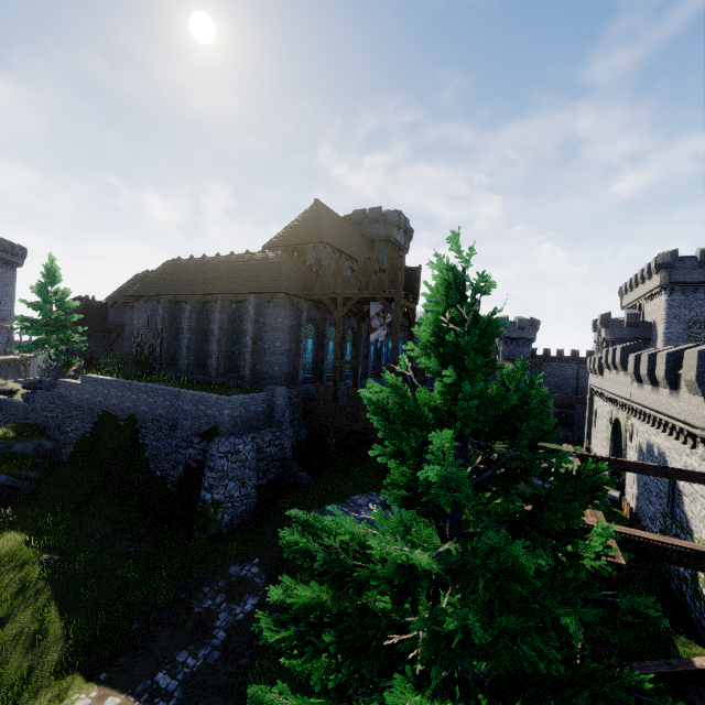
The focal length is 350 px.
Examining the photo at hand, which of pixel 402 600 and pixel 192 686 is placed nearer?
pixel 402 600

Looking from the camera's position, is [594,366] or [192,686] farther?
[594,366]

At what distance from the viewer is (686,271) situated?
38438mm

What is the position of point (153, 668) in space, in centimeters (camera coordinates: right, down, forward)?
(-600, 952, 1063)

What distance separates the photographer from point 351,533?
11.0ft

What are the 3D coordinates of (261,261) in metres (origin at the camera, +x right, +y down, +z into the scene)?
(-6.17, -6.17, 23.92)

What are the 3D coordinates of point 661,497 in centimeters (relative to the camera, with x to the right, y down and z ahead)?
(1704, 799, 1944)

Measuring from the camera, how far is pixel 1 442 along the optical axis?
22.5 meters

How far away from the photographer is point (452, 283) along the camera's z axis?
4.02 metres

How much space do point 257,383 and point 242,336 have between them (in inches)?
127

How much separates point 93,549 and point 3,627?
3421 mm

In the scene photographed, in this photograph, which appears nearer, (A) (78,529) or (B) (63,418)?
(A) (78,529)

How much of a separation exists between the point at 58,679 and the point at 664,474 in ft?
62.3

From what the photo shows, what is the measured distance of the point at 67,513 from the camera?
17641 mm

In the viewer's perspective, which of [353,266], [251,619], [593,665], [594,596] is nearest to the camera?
[594,596]

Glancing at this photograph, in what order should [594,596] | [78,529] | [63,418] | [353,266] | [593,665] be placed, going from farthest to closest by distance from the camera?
[353,266] → [63,418] → [78,529] → [593,665] → [594,596]

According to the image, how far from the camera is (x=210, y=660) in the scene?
10.6 meters

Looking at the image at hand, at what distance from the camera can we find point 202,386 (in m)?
23.1

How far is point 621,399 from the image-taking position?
27391mm

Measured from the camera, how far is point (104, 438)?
21.4m

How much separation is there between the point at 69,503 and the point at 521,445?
2372 centimetres

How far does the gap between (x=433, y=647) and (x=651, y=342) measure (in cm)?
5404

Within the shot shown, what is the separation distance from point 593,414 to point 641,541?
4331 cm
